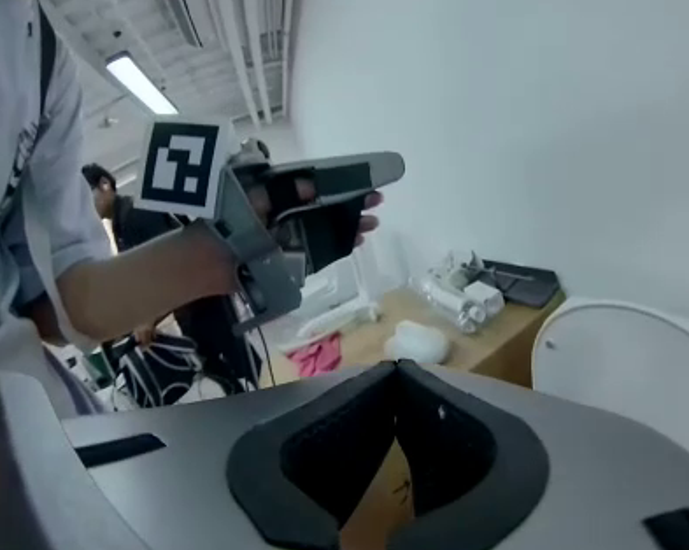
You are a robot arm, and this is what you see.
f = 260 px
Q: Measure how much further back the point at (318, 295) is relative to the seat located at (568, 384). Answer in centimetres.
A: 194.7
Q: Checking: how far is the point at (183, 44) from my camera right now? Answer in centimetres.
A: 182.0
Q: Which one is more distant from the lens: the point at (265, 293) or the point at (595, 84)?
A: point at (595, 84)
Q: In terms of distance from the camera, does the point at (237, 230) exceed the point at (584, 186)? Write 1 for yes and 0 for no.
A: 0
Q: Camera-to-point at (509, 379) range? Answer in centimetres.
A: 53.1
